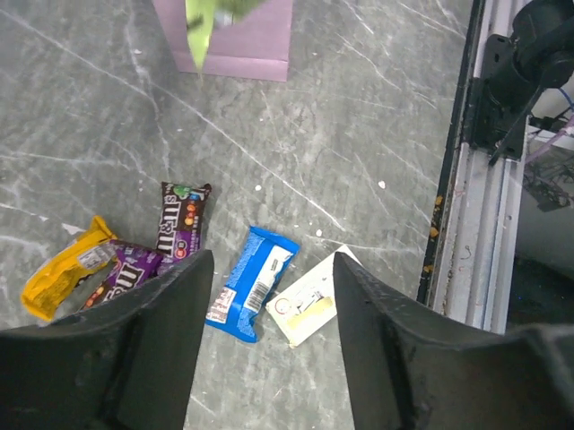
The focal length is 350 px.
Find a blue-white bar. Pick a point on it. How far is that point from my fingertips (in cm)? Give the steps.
Where the fingertips would meet: pixel (289, 261), depth ≈ 14.9 cm
Blue-white bar: pixel (251, 282), depth ≈ 38.0 cm
Forward = object depth - fingertip depth = 38.0 - 14.9 = 23.1 cm
Right of the fingertips ≈ -3.9 cm
Down from the fingertips ≈ 5.2 cm
Total distance = sqrt(forward^2 + right^2 + down^2) = sqrt(23.1^2 + (-3.9)^2 + 5.2^2) = 24.0 cm
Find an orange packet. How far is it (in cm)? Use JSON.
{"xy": [63, 269], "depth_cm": 36.4}
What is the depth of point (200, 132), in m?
0.461
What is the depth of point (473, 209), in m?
0.453
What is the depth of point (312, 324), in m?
0.365
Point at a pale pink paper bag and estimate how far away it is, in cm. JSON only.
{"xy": [242, 40], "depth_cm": 41.9}
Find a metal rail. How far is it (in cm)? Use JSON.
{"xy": [466, 179], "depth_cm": 46.5}
